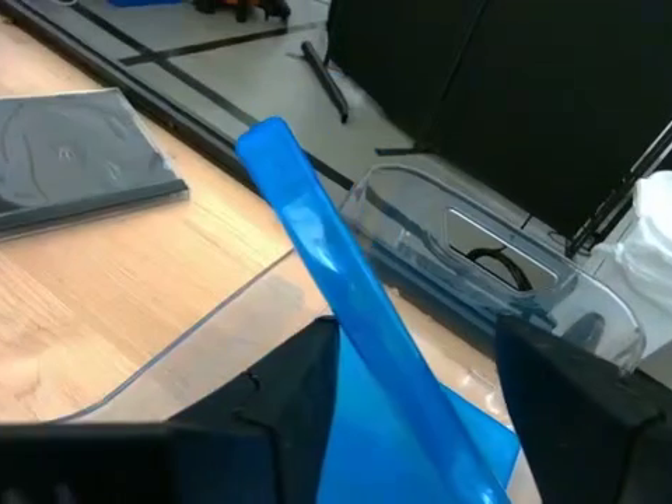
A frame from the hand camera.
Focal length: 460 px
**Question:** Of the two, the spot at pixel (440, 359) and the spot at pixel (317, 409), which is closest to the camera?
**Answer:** The closer one is the spot at pixel (317, 409).

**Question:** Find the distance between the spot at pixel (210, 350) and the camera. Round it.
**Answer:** Close to 27 centimetres.

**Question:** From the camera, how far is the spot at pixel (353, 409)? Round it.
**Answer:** It's about 21 centimetres away.

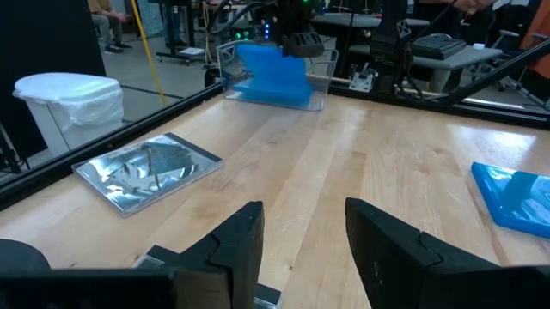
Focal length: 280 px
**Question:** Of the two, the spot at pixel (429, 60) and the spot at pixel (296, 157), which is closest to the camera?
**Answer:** The closer one is the spot at pixel (296, 157).

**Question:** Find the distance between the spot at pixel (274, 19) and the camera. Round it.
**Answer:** Close to 45 centimetres.

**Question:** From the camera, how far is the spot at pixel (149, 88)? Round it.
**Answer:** It's about 306 centimetres away.

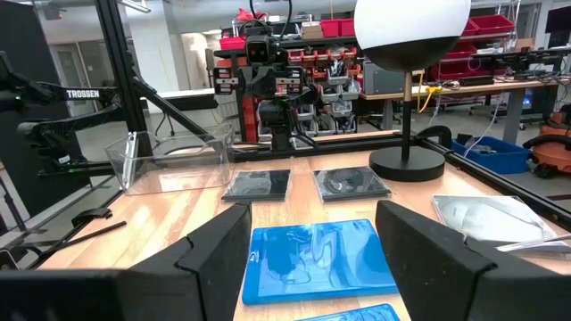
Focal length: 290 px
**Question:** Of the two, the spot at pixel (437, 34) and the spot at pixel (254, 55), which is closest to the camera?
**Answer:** The closer one is the spot at pixel (437, 34).

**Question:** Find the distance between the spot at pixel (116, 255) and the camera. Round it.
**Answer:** Close to 41 centimetres.

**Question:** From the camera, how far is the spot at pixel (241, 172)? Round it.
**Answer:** It's about 67 centimetres away.

